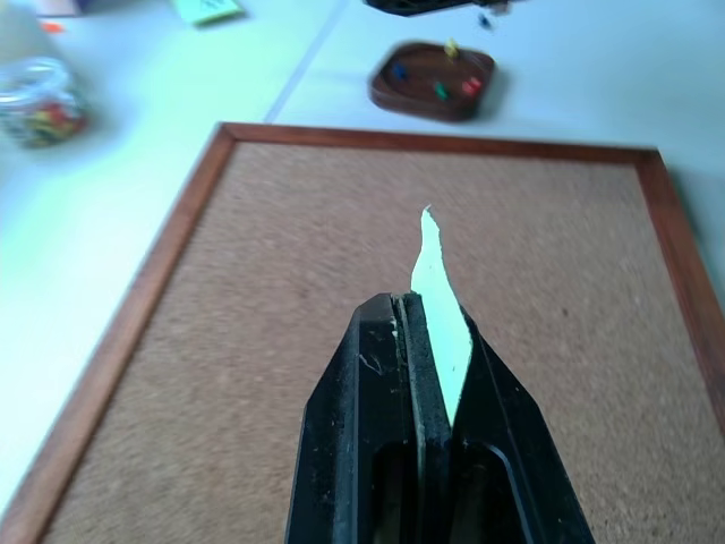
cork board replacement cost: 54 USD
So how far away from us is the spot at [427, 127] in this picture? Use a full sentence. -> The estimated depth of the spot at [427, 127] from the camera is 306 mm.
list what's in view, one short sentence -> A black gripper, pale green paper, a wood-framed cork board, a small dark tray with colorful pins, a clear jar and part of another dark object at the top, all around a white table.
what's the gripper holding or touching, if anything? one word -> paper
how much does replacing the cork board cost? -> 54 USD
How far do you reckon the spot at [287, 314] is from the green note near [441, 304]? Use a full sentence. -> The vector from the spot at [287, 314] to the green note near [441, 304] has a length of 152 mm.
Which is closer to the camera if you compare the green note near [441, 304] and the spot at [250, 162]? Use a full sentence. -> Of the green note near [441, 304] and the spot at [250, 162], nearest the camera position is the green note near [441, 304].
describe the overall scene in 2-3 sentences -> A wood-framed cork board lies on a white tabletop, with a black gripper in front of it at the bottom of the view. Behind the board is a small dark brown tray with a few colorful pieces, and a clear container of colorful bits sits to the left. The background is blurry and the board has nothing pinned to it.
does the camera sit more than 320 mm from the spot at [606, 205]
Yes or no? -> No.
